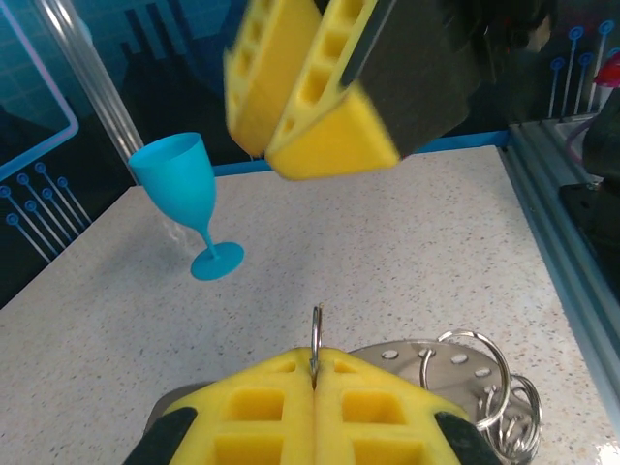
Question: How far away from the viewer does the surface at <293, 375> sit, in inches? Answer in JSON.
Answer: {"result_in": 3.0}

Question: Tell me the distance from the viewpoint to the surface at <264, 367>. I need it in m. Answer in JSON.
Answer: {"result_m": 0.080}

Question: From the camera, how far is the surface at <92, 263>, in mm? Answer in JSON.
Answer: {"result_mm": 578}

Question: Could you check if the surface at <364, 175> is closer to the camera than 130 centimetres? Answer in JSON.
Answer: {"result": true}

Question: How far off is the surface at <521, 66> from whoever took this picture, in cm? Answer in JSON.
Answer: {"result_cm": 56.7}

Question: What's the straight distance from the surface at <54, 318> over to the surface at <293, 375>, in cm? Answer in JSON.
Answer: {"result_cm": 53.8}

